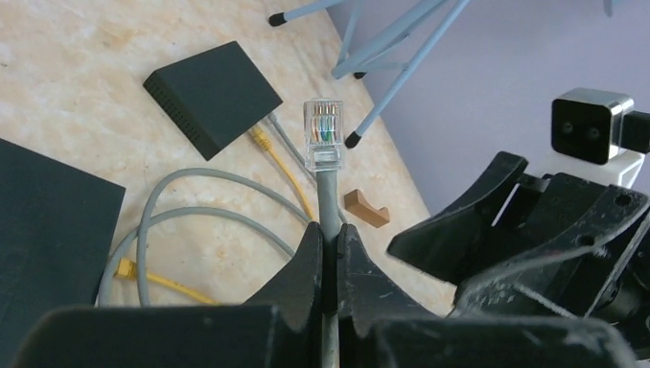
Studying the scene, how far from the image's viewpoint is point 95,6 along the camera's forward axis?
0.416m

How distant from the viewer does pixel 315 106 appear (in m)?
0.127

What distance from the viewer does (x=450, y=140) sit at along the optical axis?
33.17 inches

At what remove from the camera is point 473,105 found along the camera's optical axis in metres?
0.813

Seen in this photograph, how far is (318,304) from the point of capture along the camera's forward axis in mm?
79

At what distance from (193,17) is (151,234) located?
312 mm

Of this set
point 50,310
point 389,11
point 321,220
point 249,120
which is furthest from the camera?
point 389,11

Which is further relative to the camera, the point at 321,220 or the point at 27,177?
the point at 27,177

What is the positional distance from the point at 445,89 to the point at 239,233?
584mm

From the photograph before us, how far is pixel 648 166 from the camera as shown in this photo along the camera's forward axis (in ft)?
2.199

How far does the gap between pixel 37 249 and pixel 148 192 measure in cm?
11.5

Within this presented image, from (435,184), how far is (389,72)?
0.853 feet

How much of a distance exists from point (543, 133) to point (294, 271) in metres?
0.778

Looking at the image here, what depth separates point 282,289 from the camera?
0.087 meters

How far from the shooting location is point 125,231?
0.334 m

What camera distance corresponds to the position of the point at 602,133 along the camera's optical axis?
24.7 cm

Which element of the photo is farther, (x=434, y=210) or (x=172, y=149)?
(x=434, y=210)

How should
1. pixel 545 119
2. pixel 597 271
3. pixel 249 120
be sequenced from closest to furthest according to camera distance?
pixel 597 271
pixel 249 120
pixel 545 119

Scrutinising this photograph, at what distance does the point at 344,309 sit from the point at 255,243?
36.7 cm

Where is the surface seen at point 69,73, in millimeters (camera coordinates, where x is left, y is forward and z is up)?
(222, 360, 96)

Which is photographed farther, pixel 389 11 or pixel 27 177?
pixel 389 11

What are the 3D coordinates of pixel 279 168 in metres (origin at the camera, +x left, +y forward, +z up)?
(0.057, 0.522, 0.020)

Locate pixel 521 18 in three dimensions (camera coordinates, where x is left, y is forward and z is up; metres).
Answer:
(-0.363, 0.752, 0.306)
